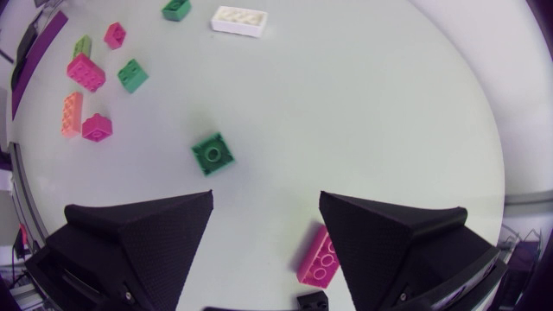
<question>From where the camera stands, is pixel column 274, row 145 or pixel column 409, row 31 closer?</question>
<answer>Pixel column 274, row 145, by the look of it.</answer>
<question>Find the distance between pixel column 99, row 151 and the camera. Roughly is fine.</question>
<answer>Looks like 18cm.</answer>
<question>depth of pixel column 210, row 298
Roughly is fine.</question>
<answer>The depth is 16cm.</answer>
